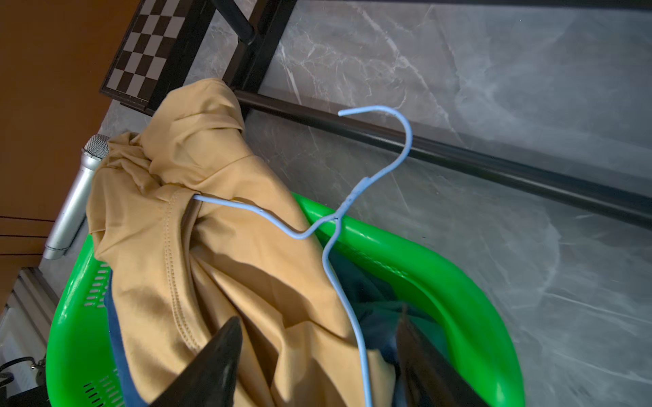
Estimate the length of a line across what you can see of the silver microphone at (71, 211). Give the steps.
Real span ≈ 23.9 cm
Edges: (53, 259), (102, 135)
Span in pixels = √((102 − 53)² + (259 − 135)²) = 133 px
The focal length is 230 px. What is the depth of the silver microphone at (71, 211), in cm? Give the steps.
Distance from the camera = focal length × real span / span in pixels = 230 × 23.9 / 133 = 41.3 cm
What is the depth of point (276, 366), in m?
0.141
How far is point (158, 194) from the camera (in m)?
0.180
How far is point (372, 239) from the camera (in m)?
0.144
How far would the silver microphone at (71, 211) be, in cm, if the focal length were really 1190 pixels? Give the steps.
Distance from the camera = focal length × real span / span in pixels = 1190 × 23.9 / 133 = 213.8 cm
